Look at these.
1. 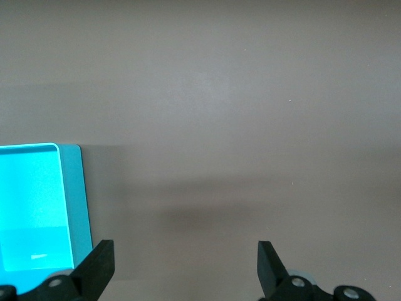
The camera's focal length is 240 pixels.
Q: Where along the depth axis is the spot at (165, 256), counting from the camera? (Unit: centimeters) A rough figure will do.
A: 58 centimeters
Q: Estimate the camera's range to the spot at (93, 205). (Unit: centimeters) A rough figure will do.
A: 56 centimeters
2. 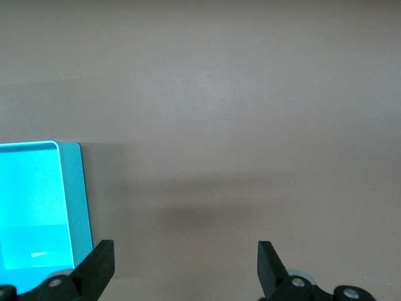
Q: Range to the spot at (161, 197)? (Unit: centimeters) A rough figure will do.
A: 56 centimeters
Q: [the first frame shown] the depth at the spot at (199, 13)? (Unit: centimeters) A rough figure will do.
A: 52 centimeters
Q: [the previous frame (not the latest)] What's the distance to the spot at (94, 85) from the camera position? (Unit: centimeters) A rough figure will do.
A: 53 centimeters
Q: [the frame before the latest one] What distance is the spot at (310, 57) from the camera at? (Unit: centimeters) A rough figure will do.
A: 53 centimeters
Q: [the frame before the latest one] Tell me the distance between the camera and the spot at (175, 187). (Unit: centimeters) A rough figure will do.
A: 56 centimeters
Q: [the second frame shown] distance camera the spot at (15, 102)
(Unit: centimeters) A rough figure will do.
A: 53 centimeters
